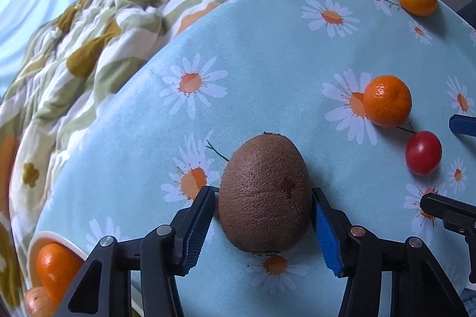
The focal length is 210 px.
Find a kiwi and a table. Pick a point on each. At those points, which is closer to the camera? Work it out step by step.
Kiwi: at (265, 193), depth ≈ 9.2 cm
Table: at (263, 44), depth ≈ 15.7 cm
Compare the depths: 9.2 < 15.7
Answer: kiwi
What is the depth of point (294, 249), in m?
0.115
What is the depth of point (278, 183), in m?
0.094
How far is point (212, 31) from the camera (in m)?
0.161
